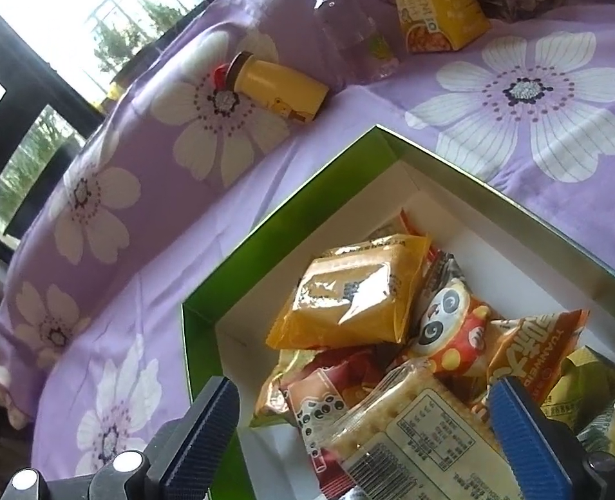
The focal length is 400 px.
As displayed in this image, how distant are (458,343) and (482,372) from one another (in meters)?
0.02

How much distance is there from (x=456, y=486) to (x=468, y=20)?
0.51 metres

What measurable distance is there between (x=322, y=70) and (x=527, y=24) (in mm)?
287

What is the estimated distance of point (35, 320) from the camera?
0.71 metres

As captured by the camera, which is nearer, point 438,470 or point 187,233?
point 438,470

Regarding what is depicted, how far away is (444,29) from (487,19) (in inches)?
3.81

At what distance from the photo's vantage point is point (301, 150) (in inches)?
19.20

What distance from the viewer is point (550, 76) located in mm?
314

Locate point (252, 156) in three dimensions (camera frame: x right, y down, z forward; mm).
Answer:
(-86, -143, 597)

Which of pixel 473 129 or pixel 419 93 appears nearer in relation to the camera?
pixel 473 129

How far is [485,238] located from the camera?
9.46 inches

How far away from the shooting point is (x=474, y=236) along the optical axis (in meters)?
0.25

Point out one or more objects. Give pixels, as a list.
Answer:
- clear cracker pack (433, 466)

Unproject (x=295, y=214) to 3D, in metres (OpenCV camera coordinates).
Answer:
(-0.009, -0.026, 0.295)

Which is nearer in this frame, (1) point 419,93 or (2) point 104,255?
(1) point 419,93

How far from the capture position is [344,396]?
198 millimetres

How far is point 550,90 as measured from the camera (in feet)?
0.99

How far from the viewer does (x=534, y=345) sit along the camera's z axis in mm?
152
